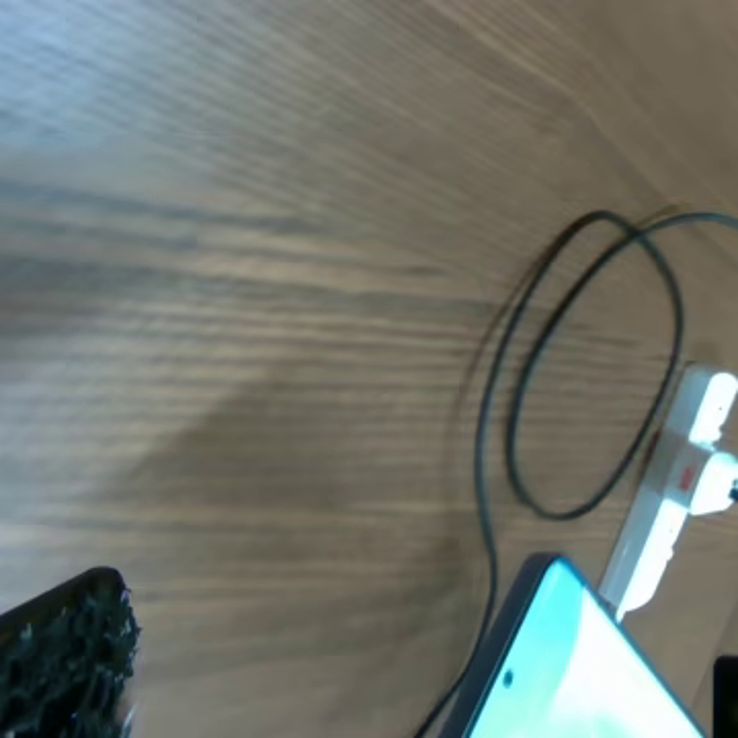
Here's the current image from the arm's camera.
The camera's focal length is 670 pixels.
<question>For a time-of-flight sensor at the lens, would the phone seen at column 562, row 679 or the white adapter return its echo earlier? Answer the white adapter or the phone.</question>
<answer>The phone</answer>
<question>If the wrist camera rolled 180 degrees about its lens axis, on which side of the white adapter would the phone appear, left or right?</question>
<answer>Right</answer>
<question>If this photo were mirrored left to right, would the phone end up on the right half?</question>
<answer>No</answer>
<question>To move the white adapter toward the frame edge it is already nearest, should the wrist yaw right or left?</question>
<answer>Left</answer>
